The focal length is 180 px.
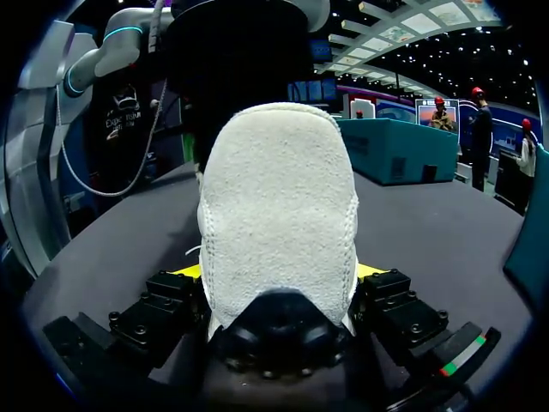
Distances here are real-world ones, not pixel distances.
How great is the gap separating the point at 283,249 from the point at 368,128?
0.41 meters

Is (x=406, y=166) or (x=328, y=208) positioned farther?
(x=406, y=166)

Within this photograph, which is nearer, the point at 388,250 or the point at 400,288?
the point at 400,288

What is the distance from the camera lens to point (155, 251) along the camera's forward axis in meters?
0.17

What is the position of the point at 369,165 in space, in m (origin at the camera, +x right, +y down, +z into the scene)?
(0.216, -0.077, 0.391)

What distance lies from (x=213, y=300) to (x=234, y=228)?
32mm

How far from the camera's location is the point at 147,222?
0.775ft

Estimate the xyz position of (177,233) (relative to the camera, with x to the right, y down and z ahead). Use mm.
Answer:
(-133, 47, 210)

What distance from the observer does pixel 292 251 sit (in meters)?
0.06

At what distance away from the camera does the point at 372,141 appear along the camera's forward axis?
1.185ft

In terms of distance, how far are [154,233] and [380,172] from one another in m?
0.43

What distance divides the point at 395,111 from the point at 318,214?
7.70 metres

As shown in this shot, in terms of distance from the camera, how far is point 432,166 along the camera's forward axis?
0.33m

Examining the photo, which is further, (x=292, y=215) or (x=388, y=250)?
(x=388, y=250)

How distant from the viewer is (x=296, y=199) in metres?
0.06

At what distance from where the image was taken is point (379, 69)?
201.32 inches

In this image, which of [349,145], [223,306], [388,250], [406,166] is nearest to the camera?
[223,306]

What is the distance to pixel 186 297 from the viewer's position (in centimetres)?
6.5

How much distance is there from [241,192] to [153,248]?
7.42 inches

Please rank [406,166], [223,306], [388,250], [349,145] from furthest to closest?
[349,145] > [406,166] > [388,250] > [223,306]

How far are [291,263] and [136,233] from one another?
0.852 feet

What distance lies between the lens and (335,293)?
60mm

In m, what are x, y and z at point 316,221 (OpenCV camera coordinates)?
(0.013, 0.008, 0.062)
